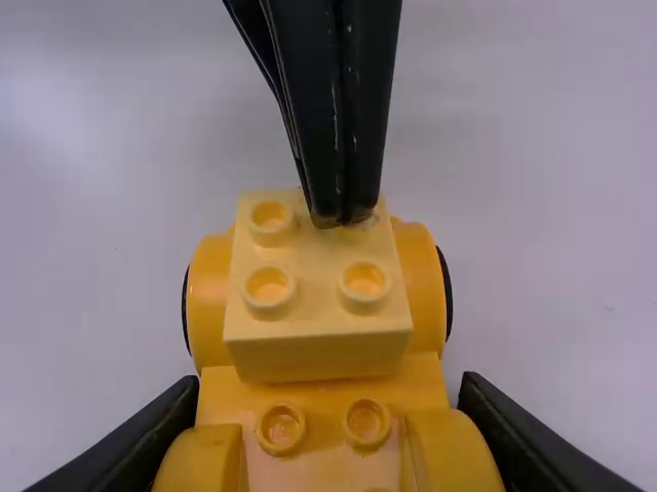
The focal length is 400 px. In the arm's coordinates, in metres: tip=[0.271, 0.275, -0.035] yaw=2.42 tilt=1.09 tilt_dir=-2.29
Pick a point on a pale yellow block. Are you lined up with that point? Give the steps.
Pale yellow block: at (317, 308)
Where the gripper would land if lowered straight down: (332, 398)
Error right in the image ~ -0.003 m
Error up in the image ~ 0.005 m
Image right, in the arm's axes = (cos(yaw), sin(yaw)) = (cos(2.42), sin(2.42)) = (-0.751, 0.661)
Image up, in the arm's axes = (-sin(yaw), cos(yaw)) = (-0.661, -0.751)
Move = error right * image right + error up * image up = -0.003 * (-0.751, 0.661) + 0.005 * (-0.661, -0.751) = (-0.001, -0.006) m
Target = tip + move = (0.271, 0.275) + (-0.001, -0.006) = (0.270, 0.269) m
Length of the move = sqrt((-0.001)**2 + (-0.006)**2) = 0.006 m
Lined up (within 0.02 m)? 0.006 < 0.02, so yes
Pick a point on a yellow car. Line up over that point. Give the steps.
Yellow car: at (213, 297)
Where the gripper would land if lowered straight down: (332, 398)
Error right in the image ~ -0.025 m
Error up in the image ~ 0.013 m
Image right, in the arm's axes = (cos(yaw), sin(yaw)) = (cos(2.42), sin(2.42)) = (-0.751, 0.661)
Image up, in the arm's axes = (-sin(yaw), cos(yaw)) = (-0.661, -0.751)
Move = error right * image right + error up * image up = -0.025 * (-0.751, 0.661) + 0.013 * (-0.661, -0.751) = (0.010, -0.026) m
Target = tip + move = (0.271, 0.275) + (0.010, -0.026) = (0.281, 0.249) m
Length of the move = sqrt(0.010**2 + (-0.026)**2) = 0.028 m
Lined up already (within 0.02 m)? 0.028 >= 0.02, so no
